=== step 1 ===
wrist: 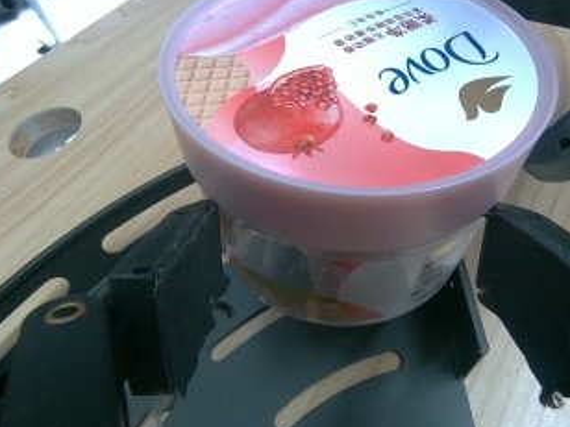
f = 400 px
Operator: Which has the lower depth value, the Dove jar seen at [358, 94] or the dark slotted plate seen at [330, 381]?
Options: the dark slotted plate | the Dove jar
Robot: the Dove jar
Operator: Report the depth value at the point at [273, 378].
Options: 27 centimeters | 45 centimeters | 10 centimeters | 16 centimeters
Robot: 16 centimeters
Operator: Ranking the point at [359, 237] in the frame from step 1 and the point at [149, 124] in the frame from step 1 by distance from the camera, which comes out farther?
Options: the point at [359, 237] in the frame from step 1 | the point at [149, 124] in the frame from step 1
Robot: the point at [149, 124] in the frame from step 1
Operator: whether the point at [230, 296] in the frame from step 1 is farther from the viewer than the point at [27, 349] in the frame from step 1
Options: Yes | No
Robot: Yes
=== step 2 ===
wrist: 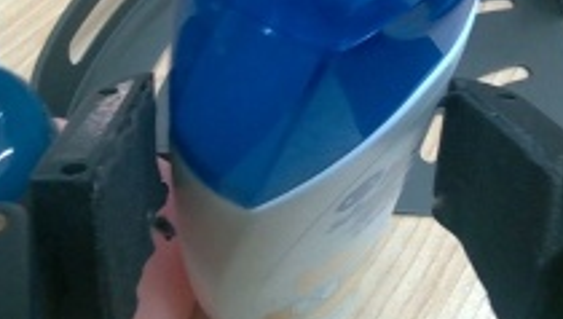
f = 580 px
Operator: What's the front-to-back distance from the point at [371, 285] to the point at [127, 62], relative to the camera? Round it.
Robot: 4 centimeters.
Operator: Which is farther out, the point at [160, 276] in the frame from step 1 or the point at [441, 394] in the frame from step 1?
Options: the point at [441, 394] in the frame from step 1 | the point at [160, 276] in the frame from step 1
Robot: the point at [441, 394] in the frame from step 1
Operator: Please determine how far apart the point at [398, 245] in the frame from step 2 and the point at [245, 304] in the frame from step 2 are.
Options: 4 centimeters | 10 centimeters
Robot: 10 centimeters
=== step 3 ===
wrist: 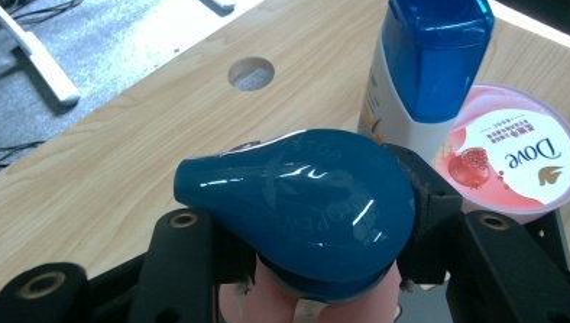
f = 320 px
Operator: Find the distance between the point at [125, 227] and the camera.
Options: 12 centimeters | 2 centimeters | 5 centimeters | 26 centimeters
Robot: 26 centimeters
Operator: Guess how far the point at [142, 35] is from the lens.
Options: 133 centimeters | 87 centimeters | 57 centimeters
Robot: 133 centimeters
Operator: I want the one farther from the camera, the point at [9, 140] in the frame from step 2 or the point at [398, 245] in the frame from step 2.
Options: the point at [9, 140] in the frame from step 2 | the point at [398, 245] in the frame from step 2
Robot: the point at [398, 245] in the frame from step 2
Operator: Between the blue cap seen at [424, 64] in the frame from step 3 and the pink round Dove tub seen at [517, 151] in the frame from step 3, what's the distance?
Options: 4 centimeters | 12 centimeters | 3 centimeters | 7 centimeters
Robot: 12 centimeters
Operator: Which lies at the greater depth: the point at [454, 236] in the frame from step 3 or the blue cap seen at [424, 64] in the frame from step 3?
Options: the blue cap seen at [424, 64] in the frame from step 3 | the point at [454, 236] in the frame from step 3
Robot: the blue cap seen at [424, 64] in the frame from step 3
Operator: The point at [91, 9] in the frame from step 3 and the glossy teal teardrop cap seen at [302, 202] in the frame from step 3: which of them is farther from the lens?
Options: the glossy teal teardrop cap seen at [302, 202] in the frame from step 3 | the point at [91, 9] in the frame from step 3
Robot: the point at [91, 9] in the frame from step 3
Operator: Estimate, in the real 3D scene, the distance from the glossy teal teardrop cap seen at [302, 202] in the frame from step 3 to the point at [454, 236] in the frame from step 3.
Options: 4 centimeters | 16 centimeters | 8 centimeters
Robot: 4 centimeters
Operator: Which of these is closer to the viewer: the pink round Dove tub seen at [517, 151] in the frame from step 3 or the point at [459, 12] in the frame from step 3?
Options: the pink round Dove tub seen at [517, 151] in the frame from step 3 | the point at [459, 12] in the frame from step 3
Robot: the point at [459, 12] in the frame from step 3
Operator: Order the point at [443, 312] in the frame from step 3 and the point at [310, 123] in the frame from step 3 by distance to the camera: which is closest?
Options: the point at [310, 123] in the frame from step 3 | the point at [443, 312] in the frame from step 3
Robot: the point at [443, 312] in the frame from step 3
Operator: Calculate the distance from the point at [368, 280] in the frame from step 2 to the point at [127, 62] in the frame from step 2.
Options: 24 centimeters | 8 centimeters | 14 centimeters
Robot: 14 centimeters
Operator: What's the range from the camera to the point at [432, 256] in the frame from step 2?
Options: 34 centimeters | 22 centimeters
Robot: 22 centimeters
